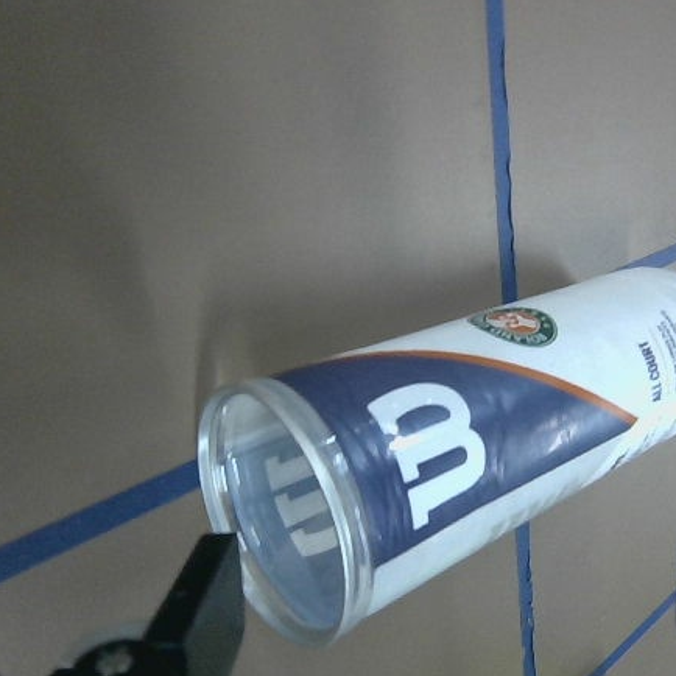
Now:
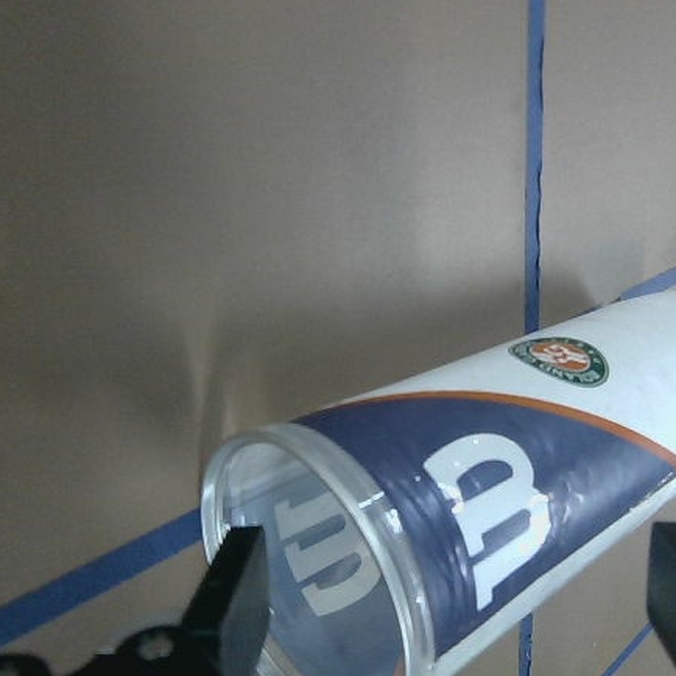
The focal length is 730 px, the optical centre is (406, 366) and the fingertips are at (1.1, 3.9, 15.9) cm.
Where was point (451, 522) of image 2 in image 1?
[389, 454]
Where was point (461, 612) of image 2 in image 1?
[397, 530]
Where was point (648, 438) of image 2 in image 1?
[594, 393]
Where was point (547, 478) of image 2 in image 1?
[485, 422]
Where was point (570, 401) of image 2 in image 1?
[514, 358]
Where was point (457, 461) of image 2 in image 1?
[397, 405]
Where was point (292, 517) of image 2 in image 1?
[281, 471]
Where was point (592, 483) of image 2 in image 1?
[531, 428]
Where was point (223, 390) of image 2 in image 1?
[214, 355]
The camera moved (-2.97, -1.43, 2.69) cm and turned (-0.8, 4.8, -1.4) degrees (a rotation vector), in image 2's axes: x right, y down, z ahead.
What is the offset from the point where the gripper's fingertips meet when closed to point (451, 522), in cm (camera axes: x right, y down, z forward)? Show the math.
In image 1: (389, 454)
Lens distortion: small
Without the rotation = (389, 454) rotated by (0.8, -4.8, 1.4) degrees = (326, 443)
Disparity in x = 326 - 451 = -125 px
Pixels from centre = 326 - 406 = -80 px
Depth = (focal length * move right - pixels from centre * move ahead) / disparity = (730 * (-2.97) - (-80) * 2.69) / (-125) = (-2168.1 - (-215.2)) / (-125) = -1952.9 / (-125) = 15.6 cm
Right of the camera = (x - centre x) * depth / focal length = (451 - 406) * 15.6 / 730 = 1.0 cm
Down from the camera = (y - centre y) * depth / focal length = (522 - 366) * 15.6 / 730 = 3.3 cm
Offset = (right, down, depth) - fingertips = (1.0, 3.3, 15.6) - (1.1, 3.9, 15.9) = (-0.1, -0.6, -0.3) cm
Between the fingers? yes
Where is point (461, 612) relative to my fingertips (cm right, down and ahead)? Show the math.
In image 1: (397, 530)
Lens distortion: small
Without the rotation = (397, 530) rotated by (0.8, -4.8, 1.4) degrees = (332, 519)
Disparity in x = 332 - 461 = -129 px
Pixels from centre = 332 - 406 = -74 px
Depth = (focal length * move right - pixels from centre * move ahead) / disparity = (730 * (-2.97) - (-74) * 2.69) / (-129) = (-2168.1 - (-199.06)) / (-129) = -1969.04 / (-129) = 15.3 cm
Right of the camera = (x - centre x) * depth / focal length = (461 - 406) * 15.3 / 730 = 1.2 cm
Down from the camera = (y - centre y) * depth / focal length = (612 - 366) * 15.3 / 730 = 5.2 cm
Offset = (right, down, depth) - fingertips = (1.2, 5.2, 15.3) - (1.1, 3.9, 15.9) = (0.1, 1.3, -0.6) cm
Between the fingers? maybe
